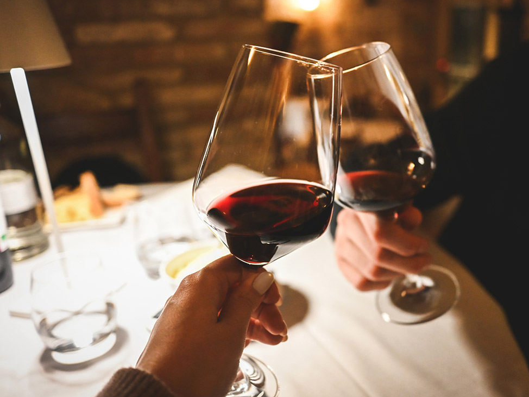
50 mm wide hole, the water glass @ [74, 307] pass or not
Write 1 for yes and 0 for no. 0
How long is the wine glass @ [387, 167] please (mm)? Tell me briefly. Around 237 mm, longest side.
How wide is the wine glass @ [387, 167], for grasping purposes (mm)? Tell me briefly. About 82 mm across.
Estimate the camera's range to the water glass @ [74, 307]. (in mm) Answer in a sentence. It's about 428 mm away.
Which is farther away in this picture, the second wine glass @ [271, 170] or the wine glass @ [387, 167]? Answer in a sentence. The wine glass sits farther back.
